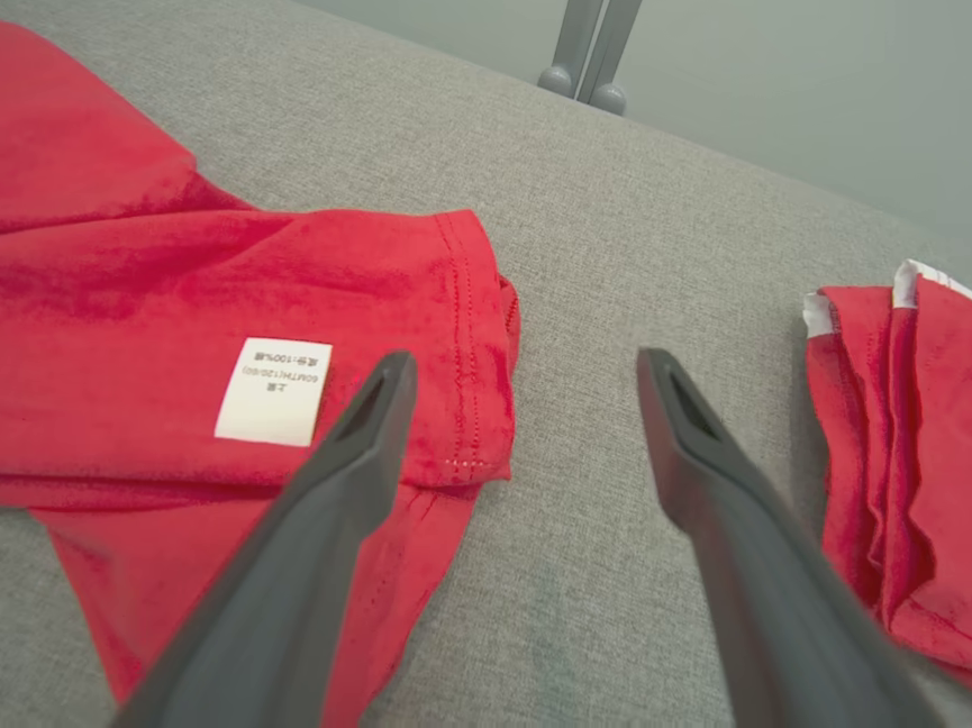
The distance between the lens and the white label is 0.163 meters.
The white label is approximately 0.026 meters in width.
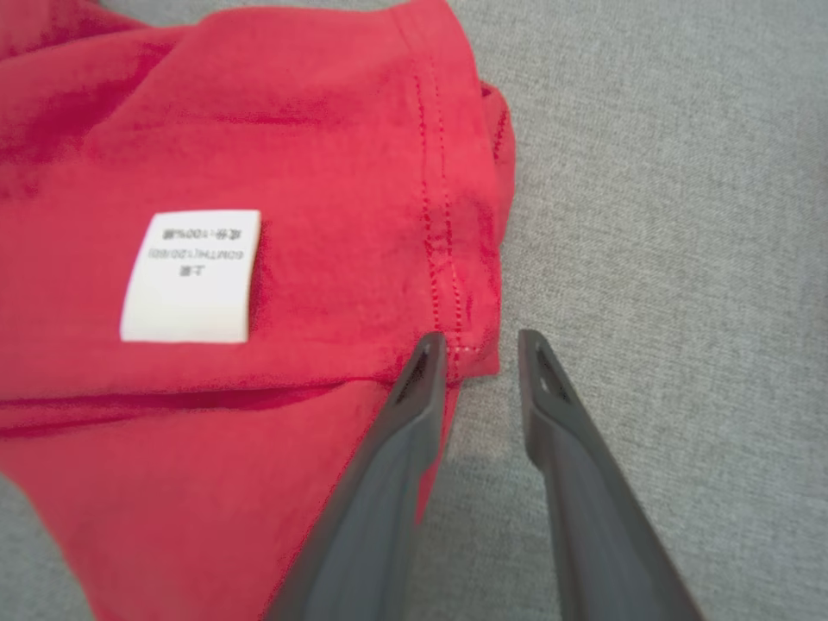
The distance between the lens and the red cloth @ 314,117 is 0.108 meters.
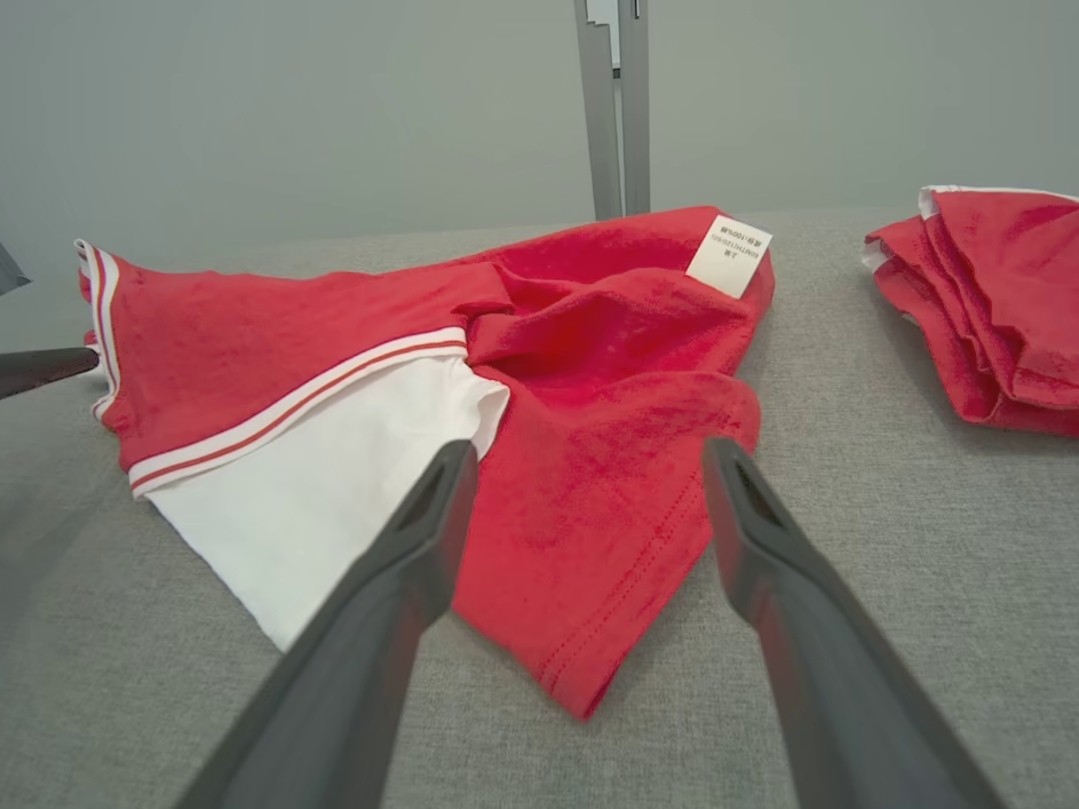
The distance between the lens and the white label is 0.240 meters.
